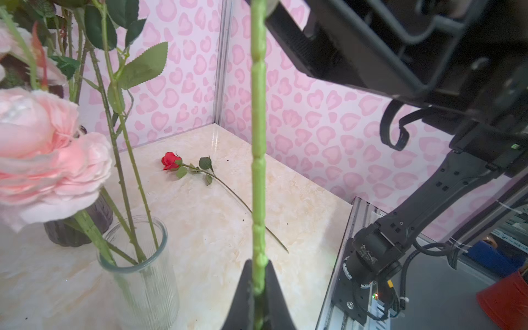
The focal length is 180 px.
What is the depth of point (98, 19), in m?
0.164
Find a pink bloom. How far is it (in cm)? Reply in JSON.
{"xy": [55, 168], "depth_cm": 9.6}
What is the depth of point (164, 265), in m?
0.229
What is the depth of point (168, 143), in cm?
71.2
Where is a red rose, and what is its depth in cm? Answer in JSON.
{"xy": [169, 158], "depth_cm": 57.8}
